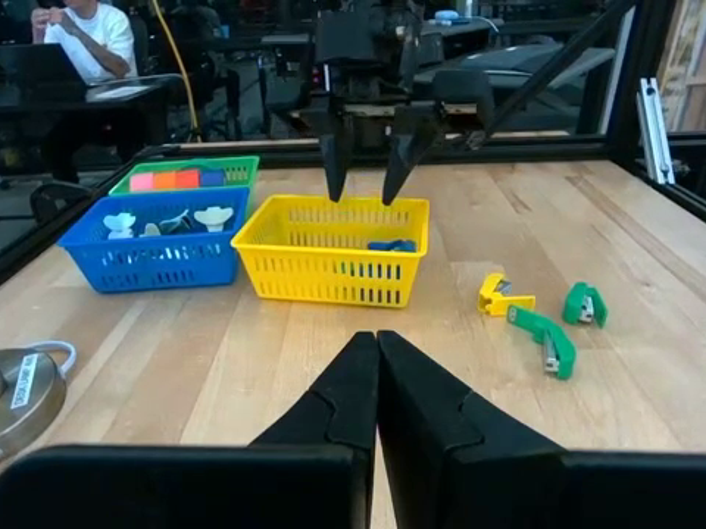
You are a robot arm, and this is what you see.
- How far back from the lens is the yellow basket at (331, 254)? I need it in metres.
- About 0.361 metres
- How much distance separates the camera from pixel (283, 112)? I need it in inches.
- About 16.6 inches
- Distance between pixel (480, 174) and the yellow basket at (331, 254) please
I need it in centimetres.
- About 38.6 centimetres
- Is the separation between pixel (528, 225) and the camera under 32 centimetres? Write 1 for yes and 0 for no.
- 0
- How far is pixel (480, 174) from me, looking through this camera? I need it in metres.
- About 0.674 metres
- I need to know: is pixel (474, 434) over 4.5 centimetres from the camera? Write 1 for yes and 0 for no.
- 1
